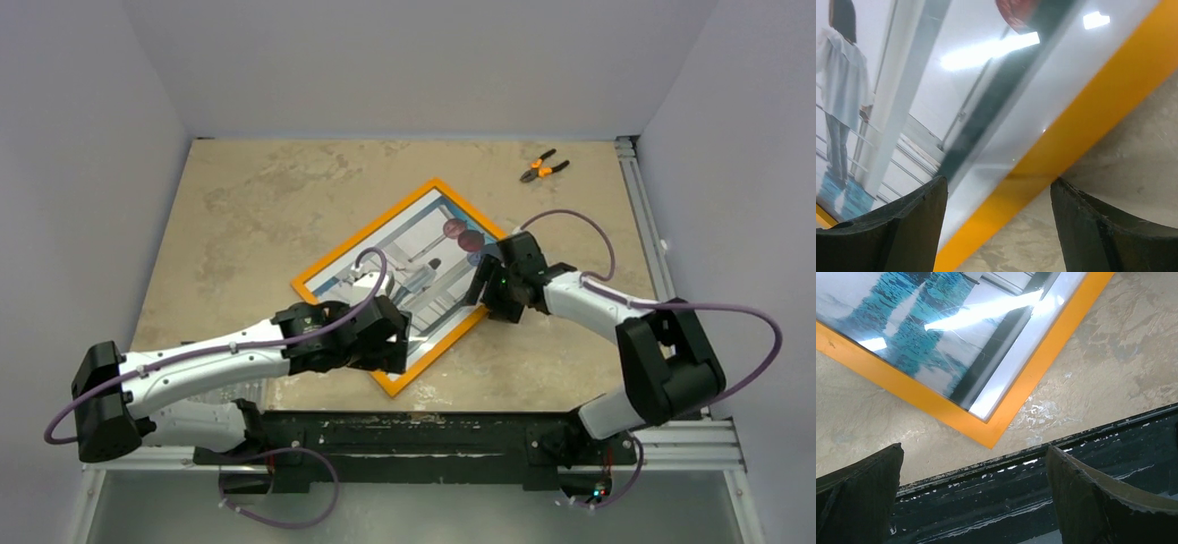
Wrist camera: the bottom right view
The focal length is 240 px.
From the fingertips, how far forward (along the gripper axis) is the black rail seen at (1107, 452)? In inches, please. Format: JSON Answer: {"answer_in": 3.2}
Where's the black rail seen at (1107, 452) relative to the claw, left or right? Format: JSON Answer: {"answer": "right"}
